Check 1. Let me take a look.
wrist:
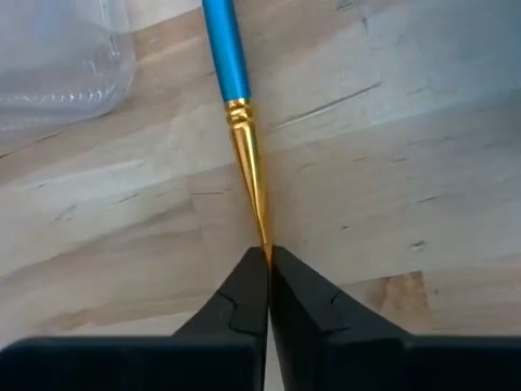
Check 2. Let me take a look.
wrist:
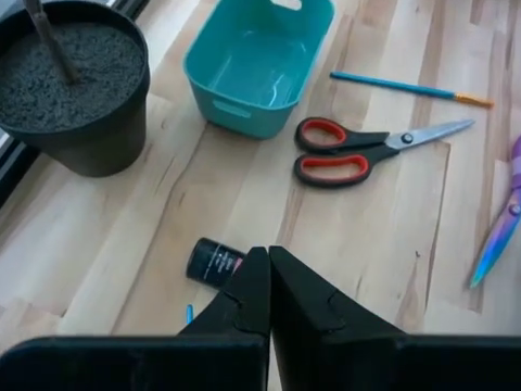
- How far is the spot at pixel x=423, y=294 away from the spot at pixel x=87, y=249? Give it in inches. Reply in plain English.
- Roughly 10.9 inches.
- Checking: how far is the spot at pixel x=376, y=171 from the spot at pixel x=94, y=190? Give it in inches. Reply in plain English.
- Best guess: 10.1 inches.
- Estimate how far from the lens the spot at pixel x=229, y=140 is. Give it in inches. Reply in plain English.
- 13.1 inches from the camera.
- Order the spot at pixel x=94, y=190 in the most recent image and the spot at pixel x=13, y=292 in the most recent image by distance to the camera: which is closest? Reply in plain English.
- The spot at pixel x=13, y=292 in the most recent image, it seems.
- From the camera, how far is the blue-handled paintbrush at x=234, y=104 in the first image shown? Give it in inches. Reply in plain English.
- It's roughly 3.8 inches from the lens.
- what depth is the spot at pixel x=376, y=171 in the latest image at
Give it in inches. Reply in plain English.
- Somewhere near 13.3 inches.
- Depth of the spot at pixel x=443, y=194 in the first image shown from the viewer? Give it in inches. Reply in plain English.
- About 3.9 inches from the camera.
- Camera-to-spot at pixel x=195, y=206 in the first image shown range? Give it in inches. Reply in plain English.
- Somewhere near 4.2 inches.
